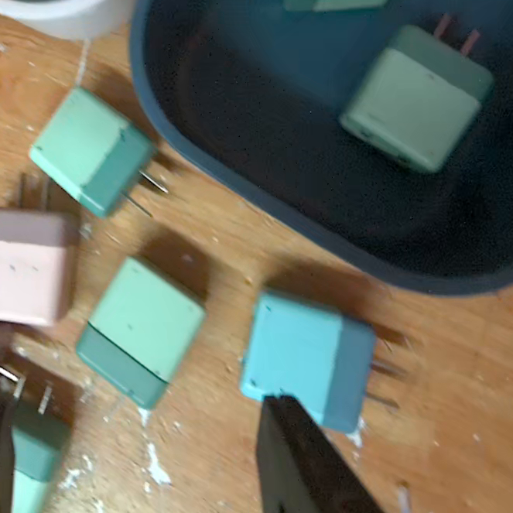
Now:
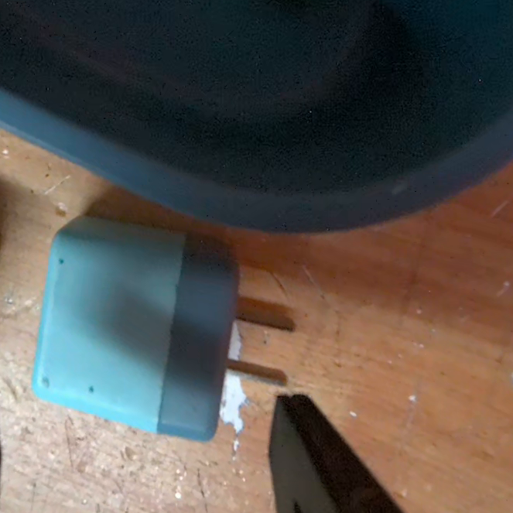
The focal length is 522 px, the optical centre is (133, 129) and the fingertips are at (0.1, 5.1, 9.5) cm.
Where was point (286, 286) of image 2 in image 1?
[393, 350]
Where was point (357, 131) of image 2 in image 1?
[451, 254]
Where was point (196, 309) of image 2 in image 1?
[349, 351]
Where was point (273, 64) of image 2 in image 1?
[391, 207]
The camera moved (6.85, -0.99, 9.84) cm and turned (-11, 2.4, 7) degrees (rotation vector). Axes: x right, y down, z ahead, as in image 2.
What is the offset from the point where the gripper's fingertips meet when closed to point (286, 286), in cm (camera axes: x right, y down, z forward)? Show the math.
In image 1: (393, 350)
Lens distortion: small
Without the rotation = (393, 350) rotated by (11, -2.4, -7) degrees = (371, 208)
Parallax in x = 371 − 286 = 85 px
Pixels from centre = 371 − 133 = 238 px
Depth = (focal length × move right − pixels from centre × move ahead) ÷ parallax = (522 × 6.85 − 238 × 9.84) ÷ 85 = (3575.7 − 2341.92) ÷ 85 = 1233.78 ÷ 85 = 14.5 cm
Right of the camera ≈ 4.3 cm
Down from the camera ≈ 4.1 cm
Offset = (right, down, depth) − fingertips = (4.3, 4.1, 14.5) − (0.1, 5.1, 9.5) = (4.2, -1.0, 5.0) cm
Would the fingertips close on that exact spot? no
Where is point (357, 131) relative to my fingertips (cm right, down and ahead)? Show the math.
In image 1: (451, 254)
Lens distortion: small
Without the rotation = (451, 254) rotated by (11, -2.4, -7) degrees = (422, 114)
Parallax in x = 422 − 357 = 65 px
Pixels from centre = 422 − 133 = 289 px
Depth = (focal length × move right − pixels from centre × move ahead) ÷ parallax = (522 × 6.85 − 289 × 9.84) ÷ 65 = (3575.7 − 2843.76) ÷ 65 = 731.94 ÷ 65 = 11.3 cm
Right of the camera = (x − centre x) × depth ÷ focal length = (357 − 133) × 11.3 ÷ 522 = 4.8 cm
Down from the camera = (y − centre y) × depth ÷ focal length = (131 − 129) × 11.3 ÷ 522 = 0.0 cm
Offset = (right, down, depth) − fingertips = (4.8, 0.0, 11.3) − (0.1, 5.1, 9.5) = (4.7, -5.1, 1.8) cm
Would the fingertips close on that exact spot? no
